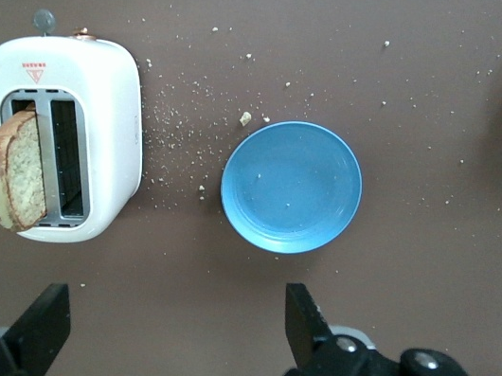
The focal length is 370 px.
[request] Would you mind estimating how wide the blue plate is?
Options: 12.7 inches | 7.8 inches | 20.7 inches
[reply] 7.8 inches
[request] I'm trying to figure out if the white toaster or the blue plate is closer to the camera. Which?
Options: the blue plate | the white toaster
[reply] the white toaster
